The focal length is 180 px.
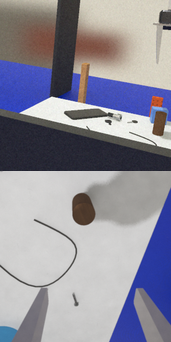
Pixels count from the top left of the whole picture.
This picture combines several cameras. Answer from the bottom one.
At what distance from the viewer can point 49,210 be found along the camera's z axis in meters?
0.341

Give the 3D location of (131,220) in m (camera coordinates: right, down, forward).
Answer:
(0.093, -0.072, 0.363)

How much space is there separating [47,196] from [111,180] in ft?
0.394

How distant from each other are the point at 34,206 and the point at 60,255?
0.384 feet

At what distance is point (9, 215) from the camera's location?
0.341 meters

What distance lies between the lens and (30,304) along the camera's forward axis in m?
0.462

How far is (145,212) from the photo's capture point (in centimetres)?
35.6

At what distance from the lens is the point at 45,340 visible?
54.0 cm

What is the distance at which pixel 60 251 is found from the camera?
38.8cm

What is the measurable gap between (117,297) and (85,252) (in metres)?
0.161

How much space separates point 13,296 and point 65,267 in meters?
0.158

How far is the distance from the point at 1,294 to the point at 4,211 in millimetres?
211

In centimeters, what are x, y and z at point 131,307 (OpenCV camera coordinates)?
(40.7, 44.9, 160.6)

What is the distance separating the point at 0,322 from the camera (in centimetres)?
48.8

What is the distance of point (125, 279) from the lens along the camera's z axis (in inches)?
17.33

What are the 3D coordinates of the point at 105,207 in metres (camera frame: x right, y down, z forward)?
(0.039, -0.094, 0.346)

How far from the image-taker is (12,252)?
38.1cm
